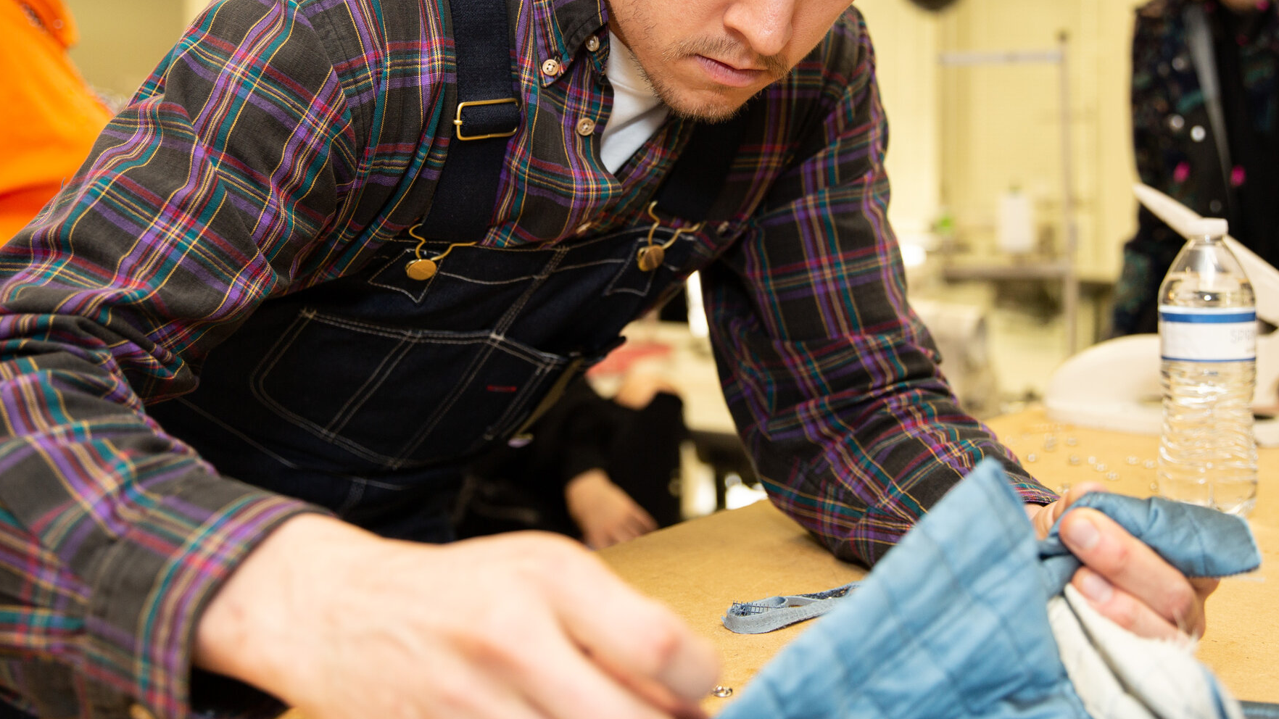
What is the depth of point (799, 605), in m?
0.941
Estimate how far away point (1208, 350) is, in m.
1.298
